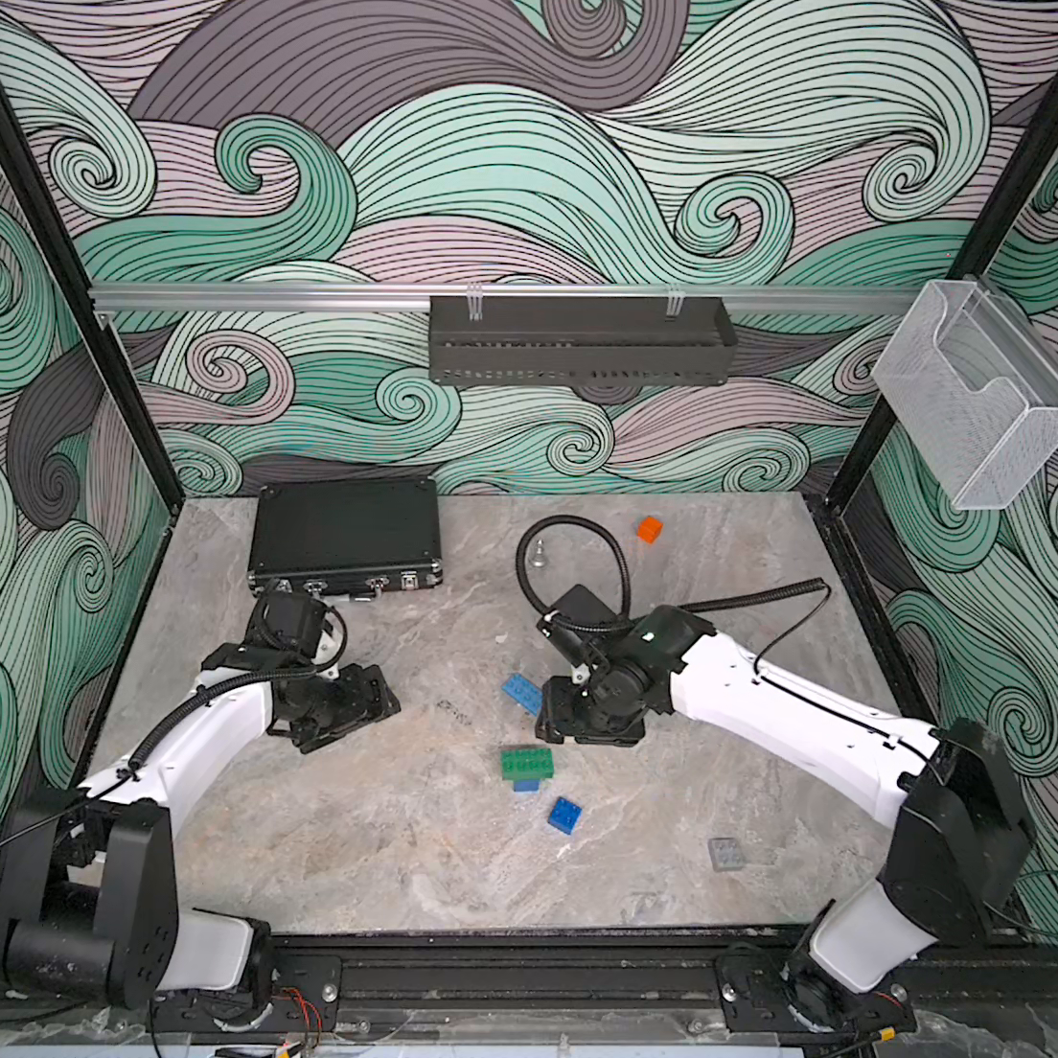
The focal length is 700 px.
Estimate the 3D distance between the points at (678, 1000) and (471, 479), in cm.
82.9
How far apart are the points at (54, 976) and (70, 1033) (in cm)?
42.5
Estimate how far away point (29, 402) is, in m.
0.880
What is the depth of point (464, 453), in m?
1.202
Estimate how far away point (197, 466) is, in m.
1.232
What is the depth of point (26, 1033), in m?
0.730
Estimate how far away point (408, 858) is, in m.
0.846
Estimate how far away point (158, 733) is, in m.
0.510
